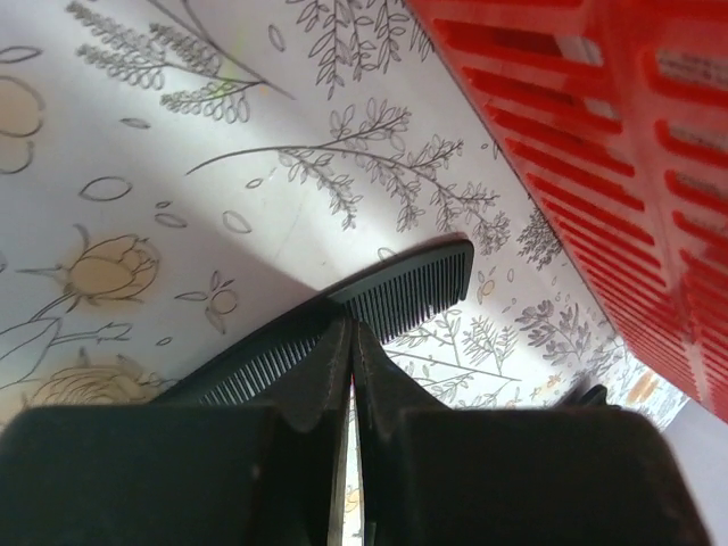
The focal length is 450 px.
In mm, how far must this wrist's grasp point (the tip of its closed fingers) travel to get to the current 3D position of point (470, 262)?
58

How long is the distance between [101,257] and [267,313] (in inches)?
1.90

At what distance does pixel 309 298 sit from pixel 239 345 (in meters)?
0.026

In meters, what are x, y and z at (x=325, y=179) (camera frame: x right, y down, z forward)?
(-0.008, -0.027, 0.124)

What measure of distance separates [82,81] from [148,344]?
0.210 feet

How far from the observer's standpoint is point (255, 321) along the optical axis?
133 millimetres

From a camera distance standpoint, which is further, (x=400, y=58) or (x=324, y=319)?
(x=324, y=319)

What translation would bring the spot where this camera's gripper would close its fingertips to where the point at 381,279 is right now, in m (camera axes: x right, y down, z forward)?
(0.010, -0.017, 0.002)

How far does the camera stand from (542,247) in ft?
0.665

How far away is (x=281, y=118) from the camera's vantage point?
109 mm

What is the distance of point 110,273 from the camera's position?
4.07 inches

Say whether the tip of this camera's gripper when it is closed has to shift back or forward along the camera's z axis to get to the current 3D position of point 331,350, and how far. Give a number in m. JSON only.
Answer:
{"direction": "back", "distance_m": 0.039}

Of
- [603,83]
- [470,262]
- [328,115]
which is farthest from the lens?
[470,262]

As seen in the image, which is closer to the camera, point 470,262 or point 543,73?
point 543,73

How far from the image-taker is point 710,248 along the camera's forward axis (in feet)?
0.302

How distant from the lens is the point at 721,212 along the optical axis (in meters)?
0.077

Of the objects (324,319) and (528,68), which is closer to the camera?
(528,68)

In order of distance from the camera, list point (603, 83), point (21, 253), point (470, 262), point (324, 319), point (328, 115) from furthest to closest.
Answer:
point (470, 262), point (324, 319), point (328, 115), point (21, 253), point (603, 83)

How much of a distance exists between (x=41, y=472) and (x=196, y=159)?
0.083 meters

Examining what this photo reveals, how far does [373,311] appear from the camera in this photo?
0.157m

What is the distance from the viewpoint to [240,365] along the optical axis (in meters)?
0.134

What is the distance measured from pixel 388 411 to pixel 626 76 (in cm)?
6.4

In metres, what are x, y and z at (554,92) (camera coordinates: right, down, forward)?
(0.040, -0.037, 0.090)

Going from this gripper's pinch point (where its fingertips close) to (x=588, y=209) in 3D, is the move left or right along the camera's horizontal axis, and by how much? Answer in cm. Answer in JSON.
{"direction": "right", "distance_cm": 6.8}

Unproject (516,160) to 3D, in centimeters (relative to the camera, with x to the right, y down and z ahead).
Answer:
(4.9, -3.5, 13.5)

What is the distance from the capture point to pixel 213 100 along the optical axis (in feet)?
0.323

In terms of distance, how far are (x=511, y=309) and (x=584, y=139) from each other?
0.130 meters
